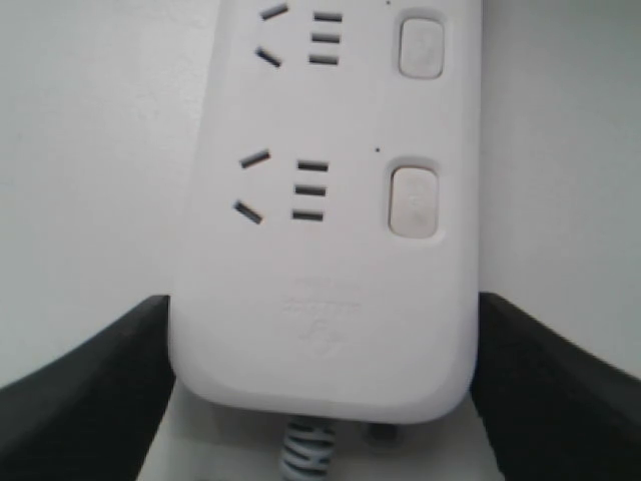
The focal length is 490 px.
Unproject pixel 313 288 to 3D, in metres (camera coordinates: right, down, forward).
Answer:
(-0.001, 0.016, 0.109)

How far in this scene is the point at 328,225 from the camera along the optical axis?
11.4cm

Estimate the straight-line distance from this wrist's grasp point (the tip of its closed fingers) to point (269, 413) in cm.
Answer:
2.8

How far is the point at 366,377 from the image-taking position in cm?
10.5

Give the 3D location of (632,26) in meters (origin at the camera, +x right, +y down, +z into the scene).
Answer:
(0.103, -0.063, 0.163)

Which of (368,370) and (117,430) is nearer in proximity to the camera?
(117,430)

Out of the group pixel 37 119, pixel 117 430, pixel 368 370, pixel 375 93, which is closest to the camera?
pixel 117 430

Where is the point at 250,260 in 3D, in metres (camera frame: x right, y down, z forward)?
(-0.015, 0.009, 0.112)

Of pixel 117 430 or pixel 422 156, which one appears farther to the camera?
pixel 422 156

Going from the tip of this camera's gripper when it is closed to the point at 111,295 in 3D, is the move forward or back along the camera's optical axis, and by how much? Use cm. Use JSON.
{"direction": "forward", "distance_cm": 2.0}

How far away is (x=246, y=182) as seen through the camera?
0.118 meters

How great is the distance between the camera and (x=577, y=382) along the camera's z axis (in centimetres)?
7.8

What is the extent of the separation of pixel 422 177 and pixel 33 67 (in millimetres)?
128

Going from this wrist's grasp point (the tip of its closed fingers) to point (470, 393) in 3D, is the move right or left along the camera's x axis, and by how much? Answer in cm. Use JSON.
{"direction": "right", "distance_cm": 3.0}

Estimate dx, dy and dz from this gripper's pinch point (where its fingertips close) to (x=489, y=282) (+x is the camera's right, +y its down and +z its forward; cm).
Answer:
(4.7, -1.4, 2.2)

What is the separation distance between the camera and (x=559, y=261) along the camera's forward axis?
0.143 metres

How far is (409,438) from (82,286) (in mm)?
99

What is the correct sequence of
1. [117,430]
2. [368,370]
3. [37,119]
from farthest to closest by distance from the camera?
[37,119] > [368,370] > [117,430]

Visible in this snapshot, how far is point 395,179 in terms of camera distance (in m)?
0.118

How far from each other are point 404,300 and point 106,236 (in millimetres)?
89

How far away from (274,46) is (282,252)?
5.5 centimetres

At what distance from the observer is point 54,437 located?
0.201 feet

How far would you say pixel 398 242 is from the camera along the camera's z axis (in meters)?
0.113

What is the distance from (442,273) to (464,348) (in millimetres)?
17

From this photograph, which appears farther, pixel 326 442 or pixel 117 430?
pixel 326 442

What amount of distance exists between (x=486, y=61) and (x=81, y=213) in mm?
134

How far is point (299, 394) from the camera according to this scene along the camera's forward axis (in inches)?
4.10
